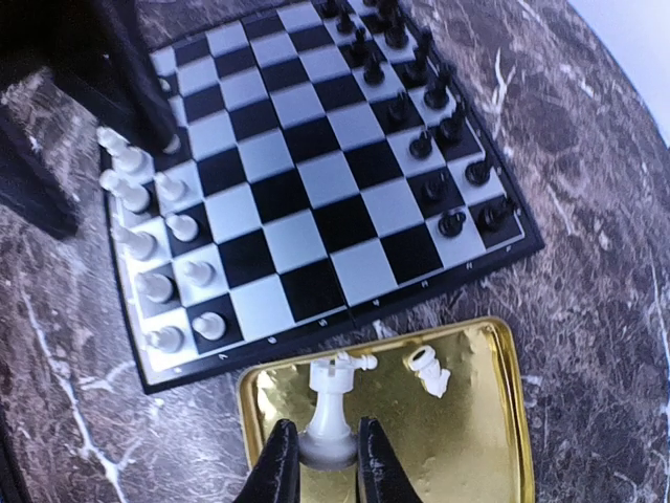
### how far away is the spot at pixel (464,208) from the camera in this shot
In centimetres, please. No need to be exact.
approx. 22 cm

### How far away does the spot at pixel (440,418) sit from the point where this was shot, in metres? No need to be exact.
approx. 0.20 m

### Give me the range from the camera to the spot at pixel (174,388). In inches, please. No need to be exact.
approx. 8 in

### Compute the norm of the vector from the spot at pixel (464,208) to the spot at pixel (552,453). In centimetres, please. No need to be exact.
approx. 19 cm

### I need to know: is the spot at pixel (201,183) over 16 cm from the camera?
yes

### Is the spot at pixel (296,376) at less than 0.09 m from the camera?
no

